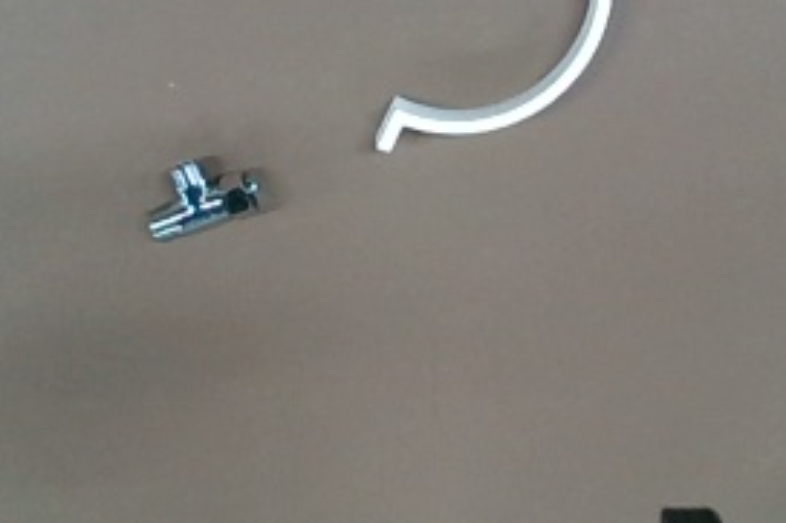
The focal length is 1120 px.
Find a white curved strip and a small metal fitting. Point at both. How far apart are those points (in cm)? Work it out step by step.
White curved strip: pixel (417, 117), depth: about 60.1 cm
Small metal fitting: pixel (206, 203), depth: about 60.6 cm
Difference across the image: about 12.3 cm
Depth difference = 60.6 - 60.1 = 0.5 cm
Total distance = sqrt(difference across the image^2 + depth difference^2) = sqrt(12.3^2 + 0.5^2) = 12.3 cm
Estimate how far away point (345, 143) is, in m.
0.61
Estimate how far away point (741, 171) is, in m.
0.62
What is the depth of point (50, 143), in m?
0.61
